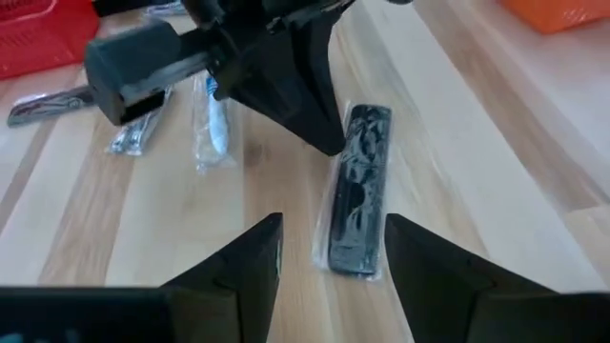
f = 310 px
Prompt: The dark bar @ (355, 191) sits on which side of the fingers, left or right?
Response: Hmm, right.

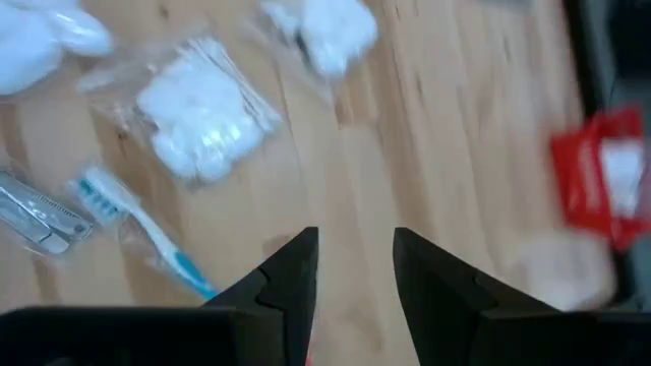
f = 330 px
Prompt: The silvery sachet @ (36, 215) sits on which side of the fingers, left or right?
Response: Hmm, left.

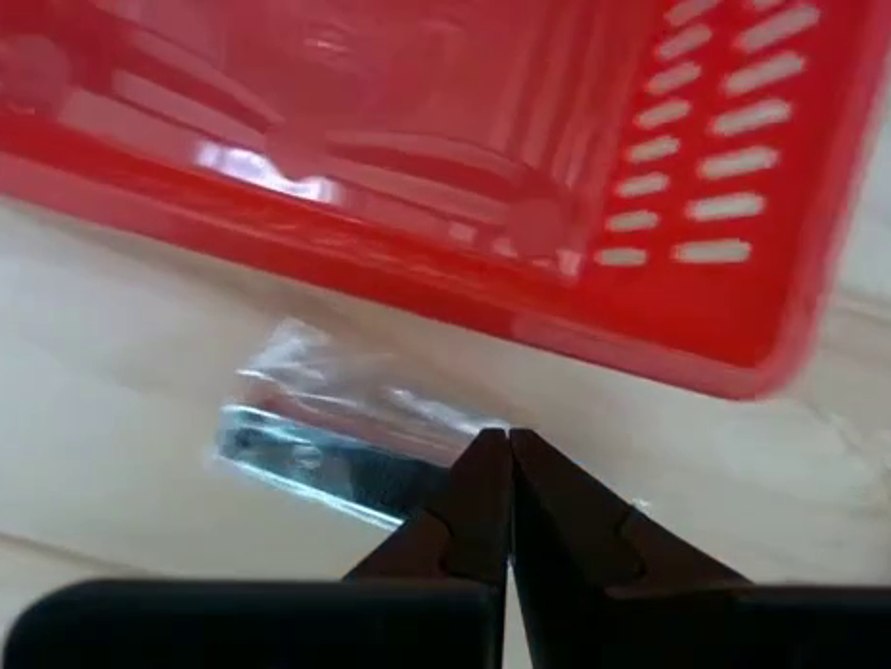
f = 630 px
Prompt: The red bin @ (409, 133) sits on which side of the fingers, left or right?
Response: Hmm, left.

